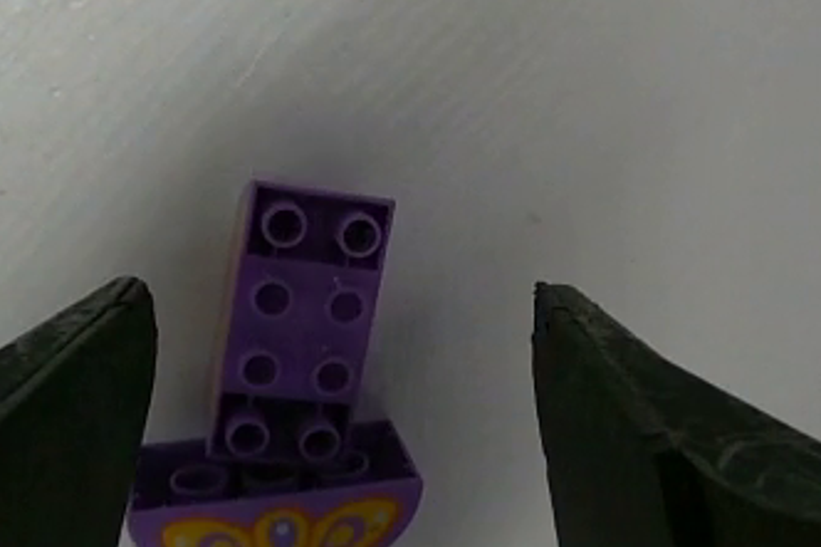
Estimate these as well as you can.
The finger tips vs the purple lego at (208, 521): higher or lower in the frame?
Higher
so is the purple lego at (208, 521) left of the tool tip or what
Yes
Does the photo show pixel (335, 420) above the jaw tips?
No
